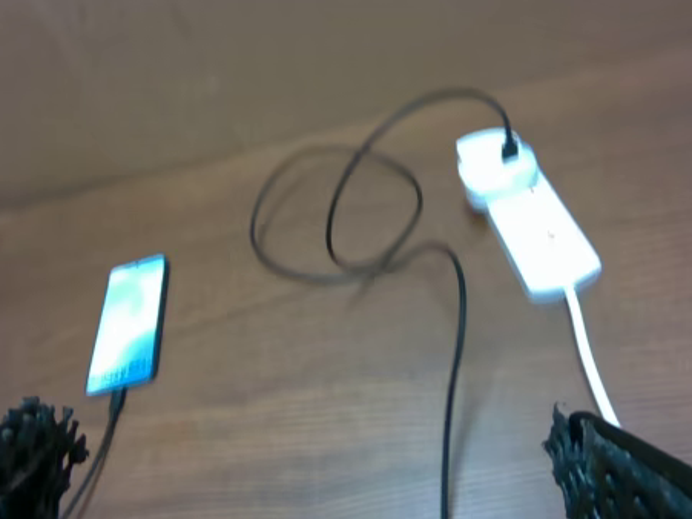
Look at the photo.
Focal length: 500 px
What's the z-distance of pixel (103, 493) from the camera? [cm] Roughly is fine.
approximately 42 cm
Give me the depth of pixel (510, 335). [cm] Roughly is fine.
approximately 42 cm
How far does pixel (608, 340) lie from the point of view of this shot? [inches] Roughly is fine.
approximately 16 in
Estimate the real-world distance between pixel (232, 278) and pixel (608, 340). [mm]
approximately 359 mm
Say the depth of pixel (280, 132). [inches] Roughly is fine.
approximately 27 in
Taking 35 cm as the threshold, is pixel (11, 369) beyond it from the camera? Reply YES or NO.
YES
